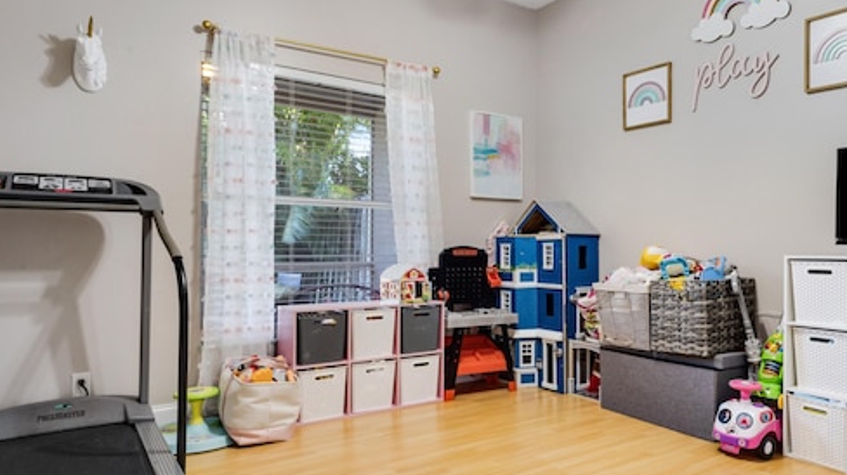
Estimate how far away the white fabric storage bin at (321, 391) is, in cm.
315.4
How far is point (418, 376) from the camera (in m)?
3.510
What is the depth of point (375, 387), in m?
3.330
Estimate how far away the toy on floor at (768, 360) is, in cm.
273.6
